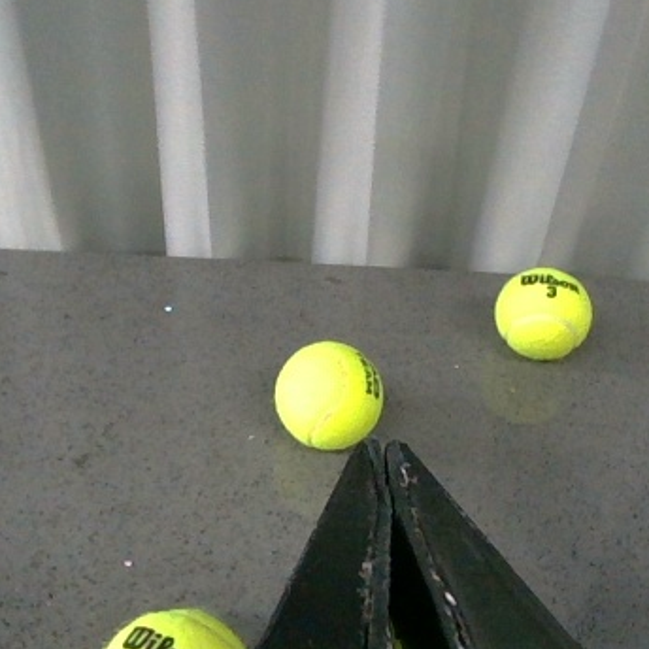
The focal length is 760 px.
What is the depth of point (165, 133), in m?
0.60
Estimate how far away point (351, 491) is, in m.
0.09
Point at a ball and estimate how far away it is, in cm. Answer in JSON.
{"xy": [327, 387], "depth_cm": 44.0}
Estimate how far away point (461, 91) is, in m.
0.59
